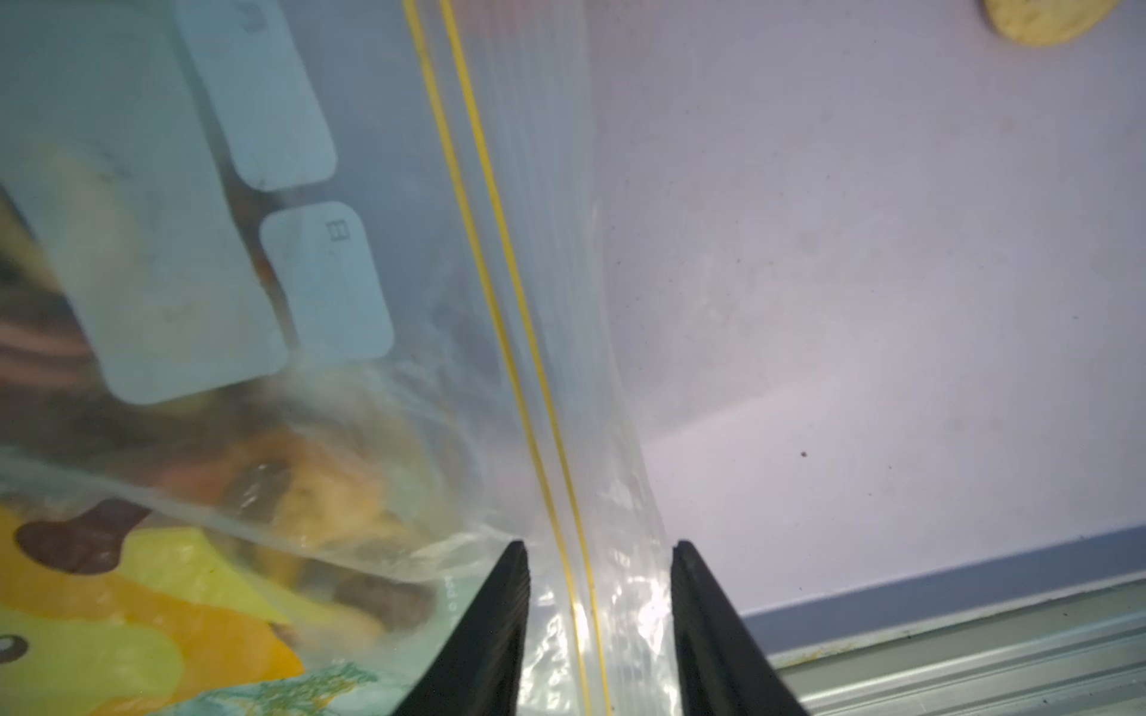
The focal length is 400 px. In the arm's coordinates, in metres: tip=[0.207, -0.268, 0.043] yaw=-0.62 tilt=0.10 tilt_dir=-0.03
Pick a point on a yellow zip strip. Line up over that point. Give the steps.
Yellow zip strip: at (551, 511)
Where the gripper would land: (582, 462)
Error right in the picture ≈ -0.010 m
Error up in the picture ≈ -0.010 m
Picture right, in the arm's axes = (cos(yaw), sin(yaw)) = (cos(-0.62), sin(-0.62)) = (0.814, -0.581)
Picture up, in the arm's axes = (-sin(yaw), cos(yaw)) = (0.581, 0.814)
Move = error right × picture right + error up × picture up = -0.010 × (0.814, -0.581) + (-0.010) × (0.581, 0.814) = (-0.014, -0.002) m
Target = tip + move = (0.207, -0.268) + (-0.014, -0.002) = (0.193, -0.270) m
Length of the move = √((-0.014)² + (-0.002)²) = 0.014 m
Already lined up (within 0.02 m)? 0.014 < 0.02, so yes
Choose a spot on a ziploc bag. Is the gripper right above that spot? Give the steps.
Ziploc bag: at (209, 162)
Where the gripper would land: (582, 462)
Error right in the picture ≈ -0.077 m
Error up in the picture ≈ 0.082 m
Picture right, in the arm's axes = (cos(yaw), sin(yaw)) = (cos(-0.62), sin(-0.62)) = (0.814, -0.581)
Picture up, in the arm's axes = (-sin(yaw), cos(yaw)) = (0.581, 0.814)
Move = error right × picture right + error up × picture up = -0.077 × (0.814, -0.581) + 0.082 × (0.581, 0.814) = (-0.015, 0.111) m
Target = tip + move = (0.207, -0.268) + (-0.015, 0.111) = (0.192, -0.157) m
Length of the move = √((-0.015)² + 0.111²) = 0.112 m
Lined up (within 0.02 m)? 0.112 ≥ 0.02, so no
